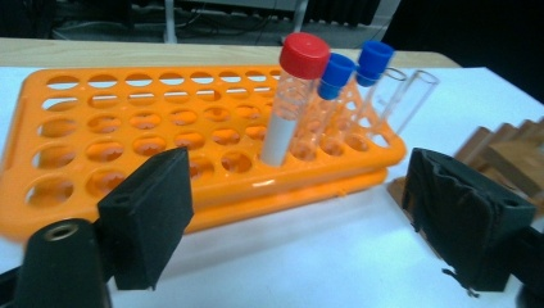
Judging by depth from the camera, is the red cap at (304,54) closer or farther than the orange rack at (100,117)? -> closer
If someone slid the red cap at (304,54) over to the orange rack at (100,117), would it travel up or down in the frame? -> down
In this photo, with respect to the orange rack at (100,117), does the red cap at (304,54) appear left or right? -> right
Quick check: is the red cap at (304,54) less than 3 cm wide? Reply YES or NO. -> YES
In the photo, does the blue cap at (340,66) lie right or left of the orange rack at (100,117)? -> right
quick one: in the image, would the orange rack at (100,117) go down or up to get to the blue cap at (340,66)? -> up
